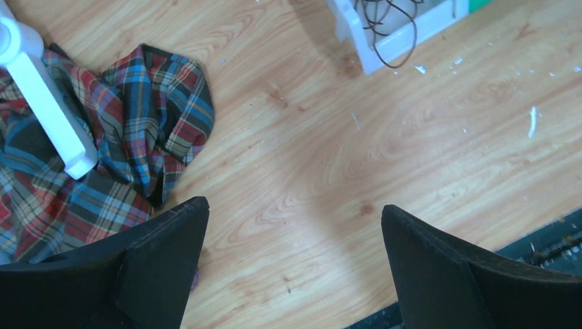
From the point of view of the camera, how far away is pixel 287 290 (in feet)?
1.226

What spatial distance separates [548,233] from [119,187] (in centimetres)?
47.7

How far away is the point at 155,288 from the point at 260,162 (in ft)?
0.911

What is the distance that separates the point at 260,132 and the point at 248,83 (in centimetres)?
6.0

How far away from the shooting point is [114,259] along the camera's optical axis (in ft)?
0.245

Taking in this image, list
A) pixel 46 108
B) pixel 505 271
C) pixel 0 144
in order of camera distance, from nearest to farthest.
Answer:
pixel 505 271, pixel 0 144, pixel 46 108

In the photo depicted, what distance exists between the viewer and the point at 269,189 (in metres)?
0.371

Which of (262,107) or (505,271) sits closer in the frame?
(505,271)

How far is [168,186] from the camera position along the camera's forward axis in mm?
357

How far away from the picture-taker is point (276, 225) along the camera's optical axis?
371 millimetres

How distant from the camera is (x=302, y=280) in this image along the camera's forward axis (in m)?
0.371

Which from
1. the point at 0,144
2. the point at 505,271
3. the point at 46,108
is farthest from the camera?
the point at 46,108

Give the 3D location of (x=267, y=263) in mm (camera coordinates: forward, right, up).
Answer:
(375, -30, -123)

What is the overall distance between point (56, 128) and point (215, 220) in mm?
207

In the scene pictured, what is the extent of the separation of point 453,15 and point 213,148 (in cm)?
30.1

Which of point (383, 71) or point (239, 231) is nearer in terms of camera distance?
point (383, 71)

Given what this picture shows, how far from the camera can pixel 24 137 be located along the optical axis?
12.86 inches

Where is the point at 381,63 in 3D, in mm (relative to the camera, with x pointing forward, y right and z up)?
(318, 95, 106)

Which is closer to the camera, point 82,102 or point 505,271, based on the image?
point 505,271

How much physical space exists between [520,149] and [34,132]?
0.544 metres

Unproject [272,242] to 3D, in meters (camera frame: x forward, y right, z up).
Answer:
(0.373, -0.022, -0.096)

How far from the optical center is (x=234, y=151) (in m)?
0.373

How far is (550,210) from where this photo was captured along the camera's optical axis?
1.101ft
